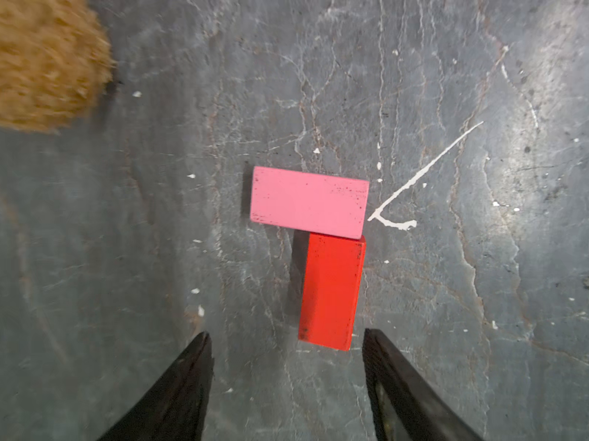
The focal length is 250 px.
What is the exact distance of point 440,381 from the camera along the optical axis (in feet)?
0.490

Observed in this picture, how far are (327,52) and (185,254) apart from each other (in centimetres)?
14.1

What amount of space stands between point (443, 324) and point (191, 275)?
0.156m

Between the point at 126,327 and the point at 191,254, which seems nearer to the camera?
the point at 191,254

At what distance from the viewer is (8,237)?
186 mm

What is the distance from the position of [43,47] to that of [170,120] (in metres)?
0.059

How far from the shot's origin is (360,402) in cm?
16.1

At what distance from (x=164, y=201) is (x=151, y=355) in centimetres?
11.1

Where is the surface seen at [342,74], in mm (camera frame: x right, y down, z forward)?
(25, -71, 126)

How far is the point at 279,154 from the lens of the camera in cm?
14.0

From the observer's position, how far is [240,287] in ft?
0.525

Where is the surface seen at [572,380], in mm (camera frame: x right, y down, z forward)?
(147, 80, 137)

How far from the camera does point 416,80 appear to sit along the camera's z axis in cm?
12.1

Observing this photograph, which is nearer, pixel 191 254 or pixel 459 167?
pixel 459 167

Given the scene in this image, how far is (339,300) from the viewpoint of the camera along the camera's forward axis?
5.34 inches

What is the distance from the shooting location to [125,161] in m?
0.157

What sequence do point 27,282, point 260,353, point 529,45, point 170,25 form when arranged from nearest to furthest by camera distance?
point 529,45 < point 170,25 < point 260,353 < point 27,282

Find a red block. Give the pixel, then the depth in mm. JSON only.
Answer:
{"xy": [332, 291], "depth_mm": 136}

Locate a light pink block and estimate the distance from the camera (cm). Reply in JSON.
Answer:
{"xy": [309, 201], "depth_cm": 12.8}
